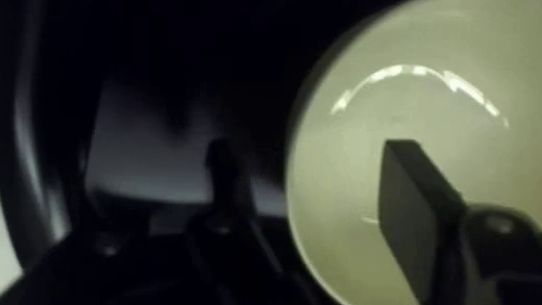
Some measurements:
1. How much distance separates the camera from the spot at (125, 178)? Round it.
8 inches.
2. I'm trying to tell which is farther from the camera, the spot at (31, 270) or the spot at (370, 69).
The spot at (370, 69).
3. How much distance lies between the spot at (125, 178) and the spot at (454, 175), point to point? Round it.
3 inches.
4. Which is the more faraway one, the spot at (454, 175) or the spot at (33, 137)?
The spot at (454, 175).
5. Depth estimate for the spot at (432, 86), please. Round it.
8 inches.
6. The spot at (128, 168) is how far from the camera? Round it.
8 inches.
